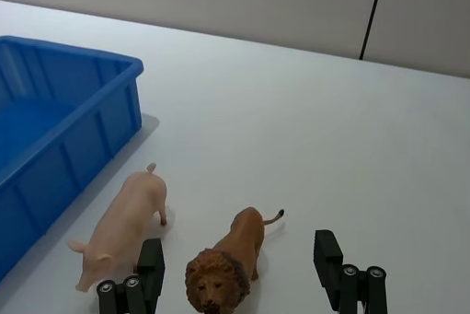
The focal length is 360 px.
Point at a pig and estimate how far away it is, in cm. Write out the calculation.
Position in the image: (114, 246)
Edges: (78, 282), (165, 186)
Apparent size = √((165 − 78)² + (282 − 186)²) = 130 px
Real size ≈ 8.4 cm
Distance from the camera = focal length × real size ÷ apparent size = 360 × 8.4 ÷ 130 = 23.3 cm
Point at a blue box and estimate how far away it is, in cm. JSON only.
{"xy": [34, 114], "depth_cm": 39.0}
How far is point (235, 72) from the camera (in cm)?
47.2
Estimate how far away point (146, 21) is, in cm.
59.9
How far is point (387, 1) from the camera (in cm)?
44.7
